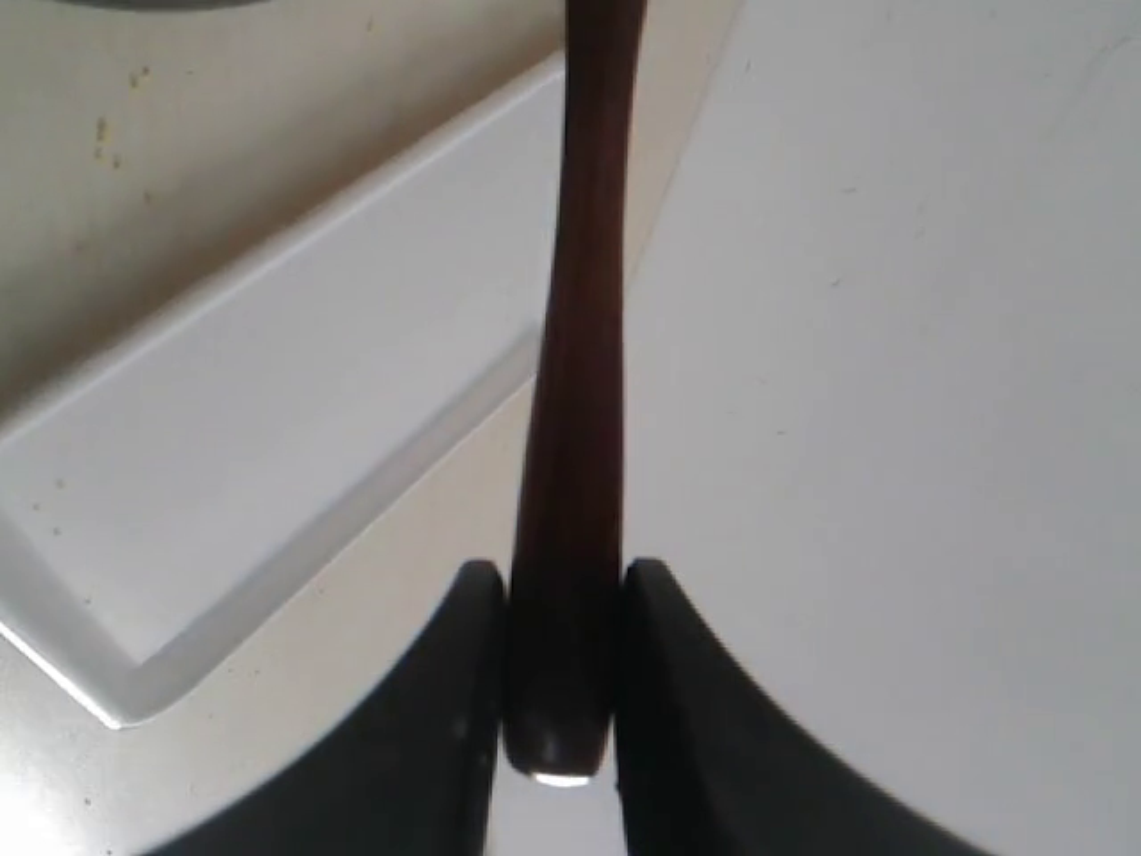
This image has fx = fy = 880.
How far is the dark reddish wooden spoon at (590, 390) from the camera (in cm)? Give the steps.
Physical size: about 1.1 cm
Edge pixels: (535, 387), (622, 392)
Apparent size = sqrt((622 - 535)^2 + (392 - 387)^2) = 87 px
Depth = focal length * physical size / apparent size = 880 * 1.1 / 87 = 11.1 cm
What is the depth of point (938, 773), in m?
0.565
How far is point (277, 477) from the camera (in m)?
0.322
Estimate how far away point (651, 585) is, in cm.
10.8
